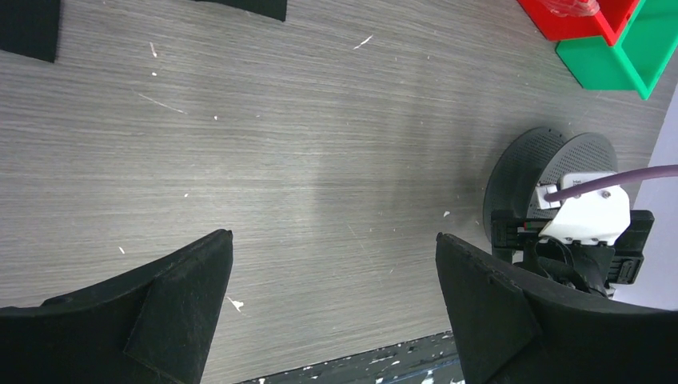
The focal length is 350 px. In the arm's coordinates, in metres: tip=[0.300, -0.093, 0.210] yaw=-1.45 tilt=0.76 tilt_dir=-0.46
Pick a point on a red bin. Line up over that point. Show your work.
Red bin: pixel (568, 19)
Going straight down, the gripper lands at: (238, 165)
Offset right in the picture ≈ 0.371 m
Offset up in the picture ≈ 0.149 m
Picture right, in the arm's axes = (cos(yaw), sin(yaw)) = (cos(-1.45), sin(-1.45)) = (0.121, -0.993)
Picture up, in the arm's axes = (-sin(yaw), cos(yaw)) = (0.993, 0.121)
Move = offset right × picture right + offset up × picture up = 0.371 × (0.121, -0.993) + 0.149 × (0.993, 0.121) = (0.193, -0.350) m
New position = tip + move = (0.300, -0.093) + (0.193, -0.350) = (0.493, -0.443) m
Length of the move = √(0.193² + (-0.350)²) = 0.400 m
Lined up before moving (within 0.02 m)? 0.400 ≥ 0.02, so no
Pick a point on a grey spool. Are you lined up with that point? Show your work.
Grey spool: pixel (571, 155)
Going straight down, the gripper lands at: (238, 165)
Offset right in the picture ≈ 0.399 m
Offset up in the picture ≈ -0.008 m, ignoring height (the point only appears above the landing spot because of the viewpoint)
Picture right, in the arm's axes = (cos(yaw), sin(yaw)) = (cos(-1.45), sin(-1.45)) = (0.121, -0.993)
Picture up, in the arm's axes = (-sin(yaw), cos(yaw)) = (0.993, 0.121)
Move = offset right × picture right + offset up × picture up = 0.399 × (0.121, -0.993) + (-0.008) × (0.993, 0.121) = (0.040, -0.397) m
New position = tip + move = (0.300, -0.093) + (0.040, -0.397) = (0.340, -0.490) m
Length of the move = √(0.040² + (-0.397)²) = 0.399 m
Lined up (within 0.02 m)? 0.399 ≥ 0.02, so no
